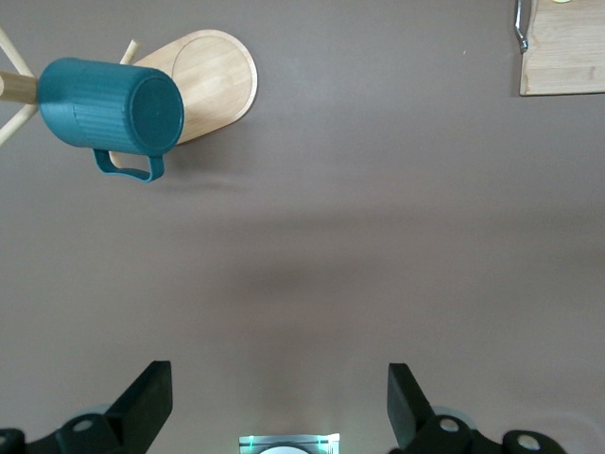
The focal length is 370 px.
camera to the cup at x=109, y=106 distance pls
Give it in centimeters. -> Roughly 31.5cm.
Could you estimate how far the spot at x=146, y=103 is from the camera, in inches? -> Maybe 13.1in.
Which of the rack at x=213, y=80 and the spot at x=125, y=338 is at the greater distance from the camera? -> The spot at x=125, y=338 is deeper.
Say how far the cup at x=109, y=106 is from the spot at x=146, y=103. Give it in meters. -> Roughly 0.032m in a straight line.
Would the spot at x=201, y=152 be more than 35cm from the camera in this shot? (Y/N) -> Y.
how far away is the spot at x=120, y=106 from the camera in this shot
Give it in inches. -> It's about 12.4in away.
